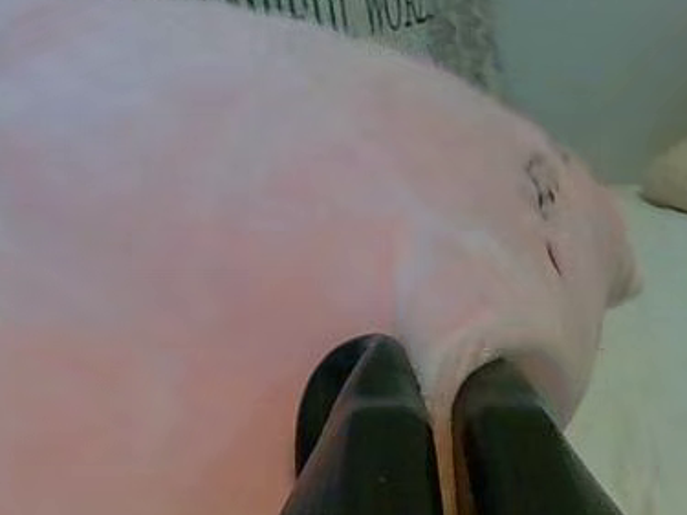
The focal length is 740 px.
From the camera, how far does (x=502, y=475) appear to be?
0.066 m

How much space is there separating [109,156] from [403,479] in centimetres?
11.0

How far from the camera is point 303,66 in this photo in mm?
165

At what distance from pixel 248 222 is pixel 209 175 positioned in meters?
0.014

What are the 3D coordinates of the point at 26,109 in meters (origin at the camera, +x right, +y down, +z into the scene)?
(-0.067, -0.031, 0.163)

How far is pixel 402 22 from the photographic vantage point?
0.936m

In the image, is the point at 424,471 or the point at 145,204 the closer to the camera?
the point at 424,471

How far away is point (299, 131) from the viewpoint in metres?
0.150

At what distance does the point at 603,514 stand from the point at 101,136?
0.126 m

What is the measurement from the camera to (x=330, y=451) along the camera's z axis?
70mm

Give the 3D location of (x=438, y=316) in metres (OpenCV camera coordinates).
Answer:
(0.012, 0.008, 0.096)

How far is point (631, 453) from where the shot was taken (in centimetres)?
47.3

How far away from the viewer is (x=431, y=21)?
104.1cm

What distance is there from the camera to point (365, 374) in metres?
0.081

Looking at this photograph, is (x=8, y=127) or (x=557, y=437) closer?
(x=557, y=437)

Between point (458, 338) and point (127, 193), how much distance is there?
0.273 ft

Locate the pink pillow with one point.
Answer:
[57, 321]

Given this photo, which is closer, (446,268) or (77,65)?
(446,268)
